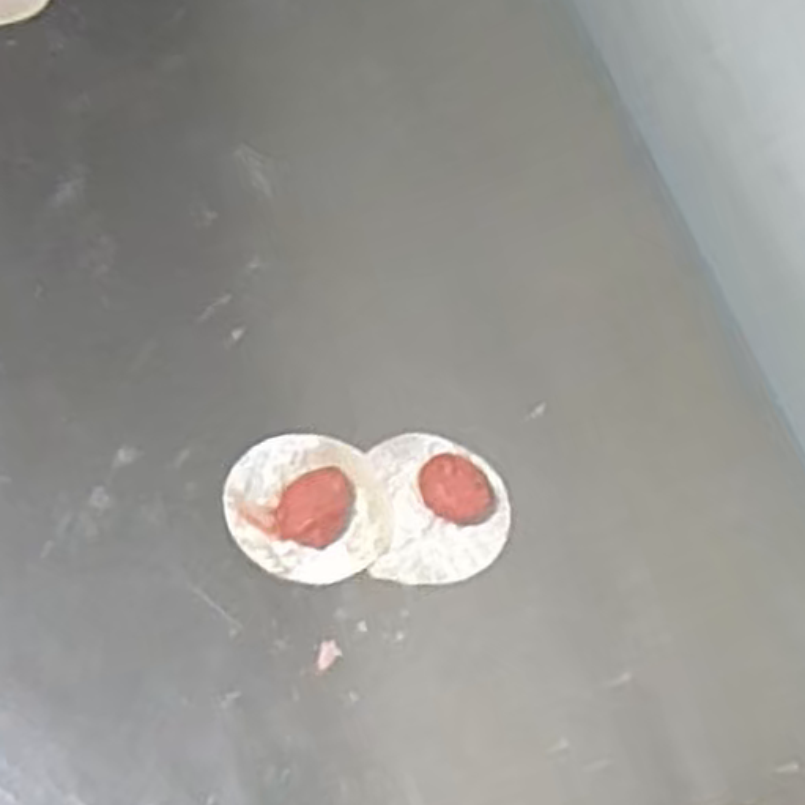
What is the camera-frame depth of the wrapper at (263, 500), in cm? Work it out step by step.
Opposite edges: (222, 510), (389, 511)
Actual span parallel to the image plane: about 8.4 cm
Span in pixels = sqrt((389 - 222)^2 + (511 - 510)^2) = 167 px
Focal length: about 1130 px
Distance from the camera = focal length * actual span / span in pixels = 1130 * 8.4 / 167 = 56.8 cm
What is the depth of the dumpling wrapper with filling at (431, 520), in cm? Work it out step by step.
Opposite edges: (435, 435), (435, 587)
Actual span parallel to the image plane: about 7.8 cm
Span in pixels = 587 - 435 = 152 px
Distance from the camera = focal length * actual span / span in pixels = 1130 * 7.8 / 152 = 58.0 cm
